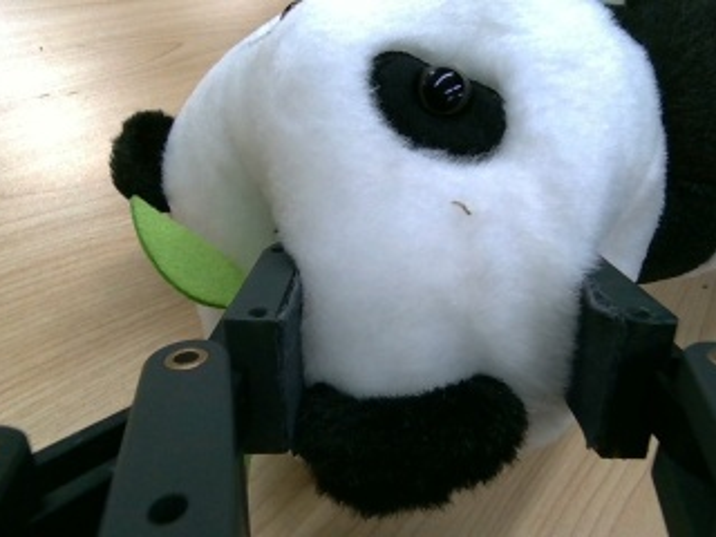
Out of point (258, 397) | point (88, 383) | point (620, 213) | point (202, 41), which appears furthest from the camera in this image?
point (202, 41)

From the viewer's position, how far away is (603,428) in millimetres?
74

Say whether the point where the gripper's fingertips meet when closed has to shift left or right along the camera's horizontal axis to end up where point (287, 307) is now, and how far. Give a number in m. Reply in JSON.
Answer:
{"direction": "left", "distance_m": 0.025}

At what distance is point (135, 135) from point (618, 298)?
0.113 meters

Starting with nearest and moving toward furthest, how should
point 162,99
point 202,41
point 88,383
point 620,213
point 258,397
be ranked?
point 258,397
point 620,213
point 88,383
point 162,99
point 202,41

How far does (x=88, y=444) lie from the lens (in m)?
0.069

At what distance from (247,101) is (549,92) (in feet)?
0.203

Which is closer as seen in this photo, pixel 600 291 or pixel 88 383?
pixel 600 291

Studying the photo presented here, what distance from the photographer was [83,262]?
0.159 m

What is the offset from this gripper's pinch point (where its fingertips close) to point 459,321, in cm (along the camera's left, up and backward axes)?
(-0.5, -0.4, 1.9)

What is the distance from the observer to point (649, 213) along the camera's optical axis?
10.8cm

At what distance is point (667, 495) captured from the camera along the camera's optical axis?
6.9 cm

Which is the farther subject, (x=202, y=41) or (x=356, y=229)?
(x=202, y=41)

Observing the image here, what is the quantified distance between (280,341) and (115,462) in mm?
29

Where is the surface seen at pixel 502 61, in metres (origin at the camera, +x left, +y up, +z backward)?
(-0.028, 0.041, -0.094)

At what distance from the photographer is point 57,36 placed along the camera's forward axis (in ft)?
0.764

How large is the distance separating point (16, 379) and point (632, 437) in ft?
0.480

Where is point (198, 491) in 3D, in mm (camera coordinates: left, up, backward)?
(16, -23, -49)

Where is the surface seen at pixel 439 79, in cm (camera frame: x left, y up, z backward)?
(-1.6, 3.7, -9.4)

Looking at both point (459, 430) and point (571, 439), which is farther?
point (571, 439)

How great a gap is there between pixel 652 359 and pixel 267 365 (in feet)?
0.188

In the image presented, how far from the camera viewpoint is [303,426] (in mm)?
84

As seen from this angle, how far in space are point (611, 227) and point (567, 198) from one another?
0.011 meters

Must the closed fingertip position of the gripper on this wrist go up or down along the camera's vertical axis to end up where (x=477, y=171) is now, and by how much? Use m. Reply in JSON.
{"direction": "up", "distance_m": 0.025}

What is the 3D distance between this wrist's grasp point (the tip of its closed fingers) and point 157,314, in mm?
87

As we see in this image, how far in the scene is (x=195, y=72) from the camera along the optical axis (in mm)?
237

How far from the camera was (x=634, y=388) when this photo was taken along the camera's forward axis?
0.071 m
